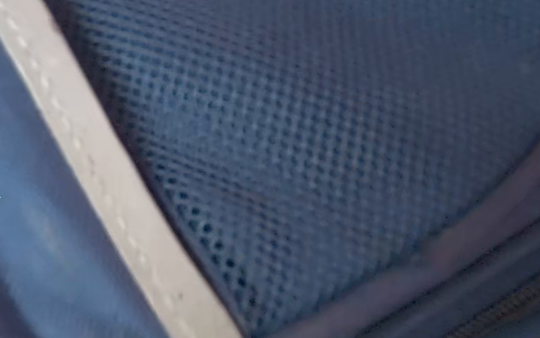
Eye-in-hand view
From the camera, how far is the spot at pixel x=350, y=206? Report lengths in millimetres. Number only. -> 90
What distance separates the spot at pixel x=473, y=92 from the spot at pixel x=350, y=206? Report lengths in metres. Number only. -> 0.03
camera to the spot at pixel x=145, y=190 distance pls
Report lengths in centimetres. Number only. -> 8
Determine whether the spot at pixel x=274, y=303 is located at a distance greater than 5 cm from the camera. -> yep
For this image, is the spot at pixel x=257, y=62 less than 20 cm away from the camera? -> yep
